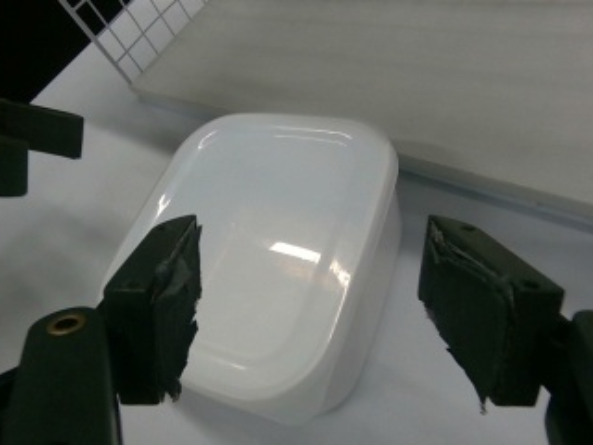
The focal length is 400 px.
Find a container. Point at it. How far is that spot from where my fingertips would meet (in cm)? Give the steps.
Where the fingertips would meet: at (309, 245), depth ≈ 11.2 cm
Container: at (282, 180), depth ≈ 17.3 cm
Ahead = object depth - fingertip depth = 17.3 - 11.2 = 6.1 cm
Right of the fingertips ≈ -0.7 cm
Down from the fingertips ≈ -2.4 cm
Distance = √(ahead² + right² + down²) = √(6.1² + (-0.7)² + (-2.4)²) = 6.6 cm
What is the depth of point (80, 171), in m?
0.351
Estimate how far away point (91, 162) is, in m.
0.353
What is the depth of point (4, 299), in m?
0.300
